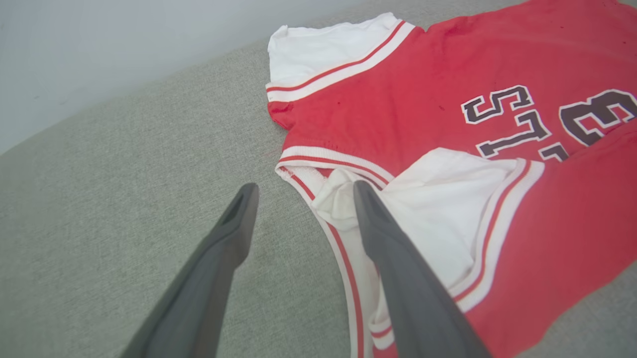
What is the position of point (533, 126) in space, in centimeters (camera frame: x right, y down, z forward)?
(17.8, -3.6, 19.7)

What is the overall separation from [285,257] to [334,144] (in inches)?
3.63

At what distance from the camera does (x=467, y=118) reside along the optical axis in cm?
20.4

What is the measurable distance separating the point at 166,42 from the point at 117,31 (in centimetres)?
7.2

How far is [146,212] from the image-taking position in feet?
0.63

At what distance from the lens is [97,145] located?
0.782 ft

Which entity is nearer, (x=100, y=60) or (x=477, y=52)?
(x=477, y=52)

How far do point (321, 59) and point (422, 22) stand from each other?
0.14 metres

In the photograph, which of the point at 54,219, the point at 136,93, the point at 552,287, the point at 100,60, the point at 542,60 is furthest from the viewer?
the point at 100,60

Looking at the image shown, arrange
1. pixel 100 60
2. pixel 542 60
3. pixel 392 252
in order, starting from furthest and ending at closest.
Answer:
pixel 100 60 → pixel 542 60 → pixel 392 252

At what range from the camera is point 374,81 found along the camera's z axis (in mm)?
227

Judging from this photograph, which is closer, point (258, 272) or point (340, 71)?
point (258, 272)

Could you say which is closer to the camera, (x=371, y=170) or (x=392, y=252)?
(x=392, y=252)

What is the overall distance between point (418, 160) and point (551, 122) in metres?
0.13

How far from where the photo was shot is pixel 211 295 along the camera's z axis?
2.57 inches

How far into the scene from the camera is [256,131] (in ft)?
0.73

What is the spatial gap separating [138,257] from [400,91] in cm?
25.4

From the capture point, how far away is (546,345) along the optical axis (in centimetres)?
13.7

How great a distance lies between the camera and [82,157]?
0.763ft

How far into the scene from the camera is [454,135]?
198 millimetres

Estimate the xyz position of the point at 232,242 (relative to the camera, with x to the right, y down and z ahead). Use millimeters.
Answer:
(-28, 24, 79)

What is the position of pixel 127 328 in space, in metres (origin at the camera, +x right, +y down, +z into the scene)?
(-0.129, 0.106, 0.154)

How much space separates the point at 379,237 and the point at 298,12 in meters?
0.50
